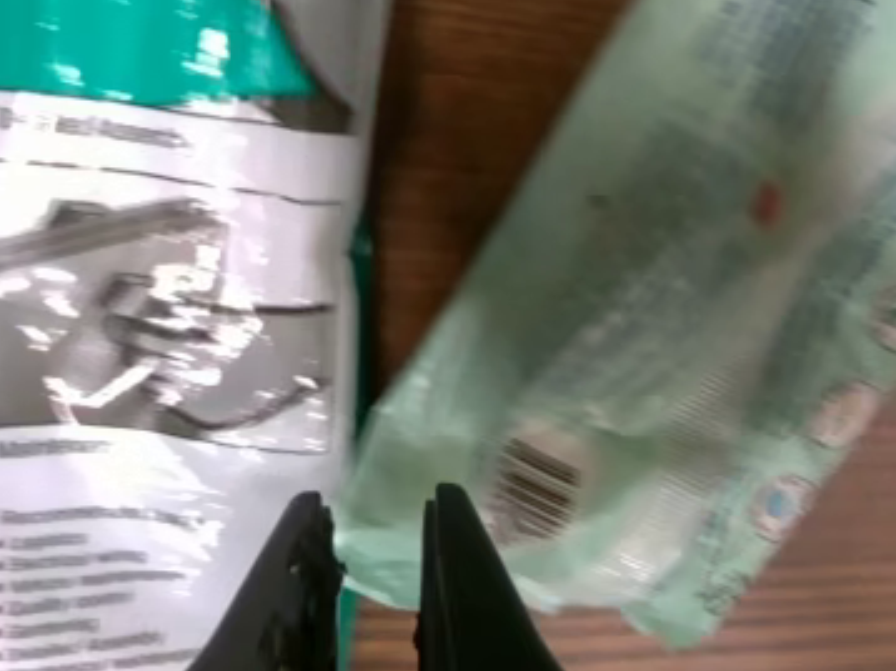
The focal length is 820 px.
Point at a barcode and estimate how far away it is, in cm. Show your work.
Pixel: (539, 481)
Edges: (530, 535), (542, 451)
Span in pixels = √((542 - 530)² + (535 - 451)²) = 85 px
Physical span ≈ 1.3 cm
Depth = focal length · physical span / span in pixels = 820 · 1.3 / 85 = 12.5 cm
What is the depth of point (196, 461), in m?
0.12
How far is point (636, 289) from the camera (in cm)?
11.7
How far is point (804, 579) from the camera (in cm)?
17.8
